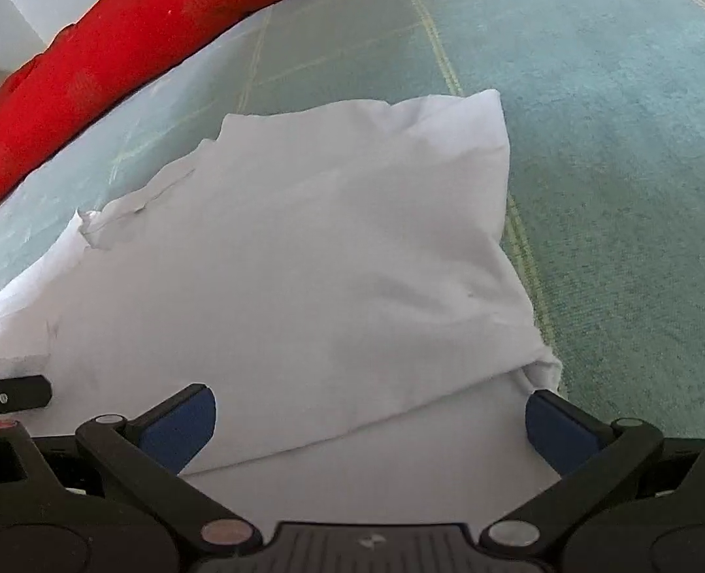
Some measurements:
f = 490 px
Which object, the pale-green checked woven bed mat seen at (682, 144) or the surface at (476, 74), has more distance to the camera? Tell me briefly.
The surface at (476, 74) is more distant.
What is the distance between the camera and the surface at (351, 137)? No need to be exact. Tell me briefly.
About 27 cm from the camera.
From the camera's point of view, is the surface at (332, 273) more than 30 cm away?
no
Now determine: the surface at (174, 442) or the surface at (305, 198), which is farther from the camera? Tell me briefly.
My answer is the surface at (305, 198).
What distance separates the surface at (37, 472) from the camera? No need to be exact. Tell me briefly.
The surface at (37, 472) sits about 7 cm away.
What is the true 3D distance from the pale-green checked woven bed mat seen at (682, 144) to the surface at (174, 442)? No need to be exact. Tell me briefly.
Close to 23 cm.
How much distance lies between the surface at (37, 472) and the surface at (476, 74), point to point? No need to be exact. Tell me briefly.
I'd say 29 cm.
